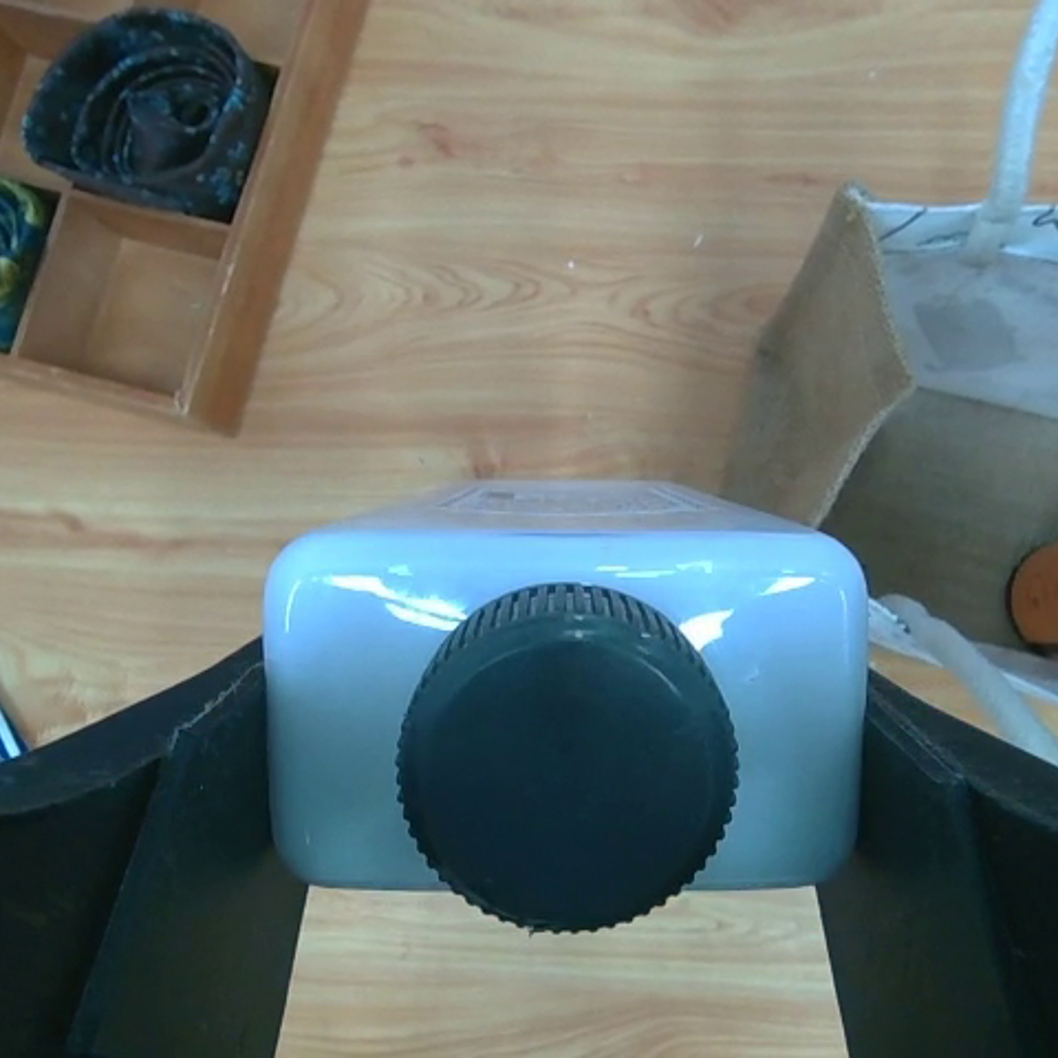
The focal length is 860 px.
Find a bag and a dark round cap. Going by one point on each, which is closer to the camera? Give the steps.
Bag: at (999, 375), depth ≈ 38.9 cm
Dark round cap: at (569, 759), depth ≈ 8.8 cm
Compare the depths: 8.8 < 38.9
Closer to the camera: dark round cap
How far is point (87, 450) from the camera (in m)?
0.43
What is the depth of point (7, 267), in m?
0.37
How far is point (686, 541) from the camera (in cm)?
10.3
